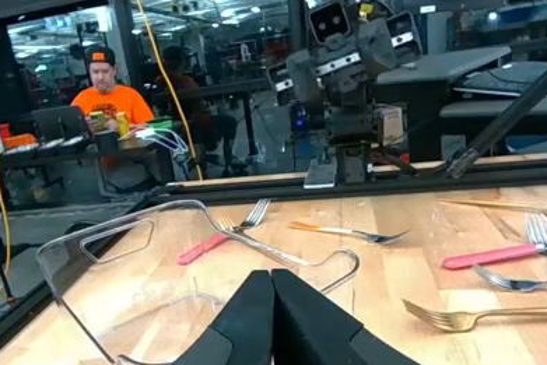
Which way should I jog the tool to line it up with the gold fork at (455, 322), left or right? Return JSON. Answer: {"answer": "right"}
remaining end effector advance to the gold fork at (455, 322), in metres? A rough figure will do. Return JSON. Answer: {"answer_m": 0.23}
